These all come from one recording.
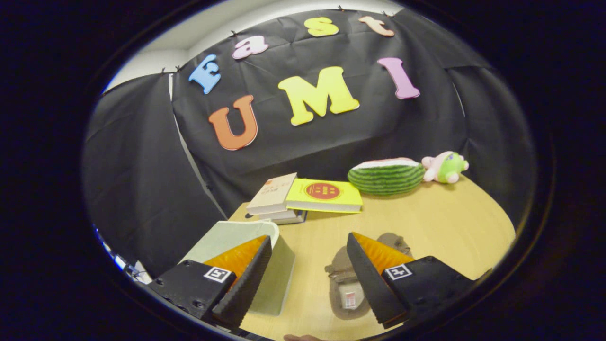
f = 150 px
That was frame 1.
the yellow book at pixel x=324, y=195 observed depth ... 56.4 centimeters
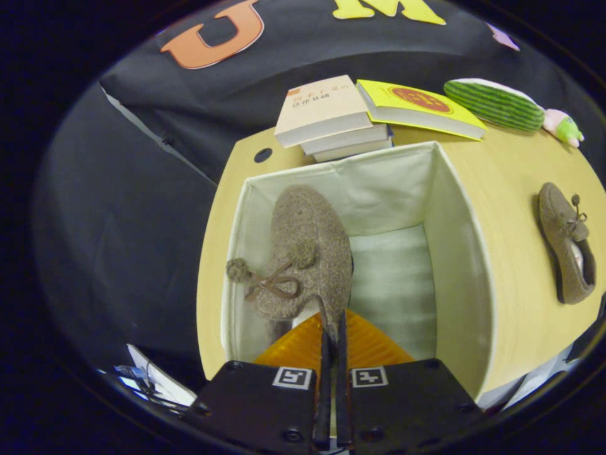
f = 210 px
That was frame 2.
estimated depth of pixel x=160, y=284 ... 62.1 centimeters
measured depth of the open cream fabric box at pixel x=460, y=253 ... 13.8 centimeters
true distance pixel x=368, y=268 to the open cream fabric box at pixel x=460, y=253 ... 15.5 centimeters
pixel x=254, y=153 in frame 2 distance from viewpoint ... 56.6 centimeters
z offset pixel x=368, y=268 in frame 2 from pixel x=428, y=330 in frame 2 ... 7.9 centimeters
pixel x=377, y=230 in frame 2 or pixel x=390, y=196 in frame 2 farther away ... Pixel x=377, y=230 in frame 2
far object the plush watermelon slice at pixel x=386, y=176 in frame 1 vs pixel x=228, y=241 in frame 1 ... The plush watermelon slice at pixel x=386, y=176 in frame 1
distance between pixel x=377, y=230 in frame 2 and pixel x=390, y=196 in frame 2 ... 9.1 centimeters
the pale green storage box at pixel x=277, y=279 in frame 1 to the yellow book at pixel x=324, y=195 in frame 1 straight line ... 37.2 centimeters
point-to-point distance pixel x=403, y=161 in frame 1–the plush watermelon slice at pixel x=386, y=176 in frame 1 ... 10.8 centimeters
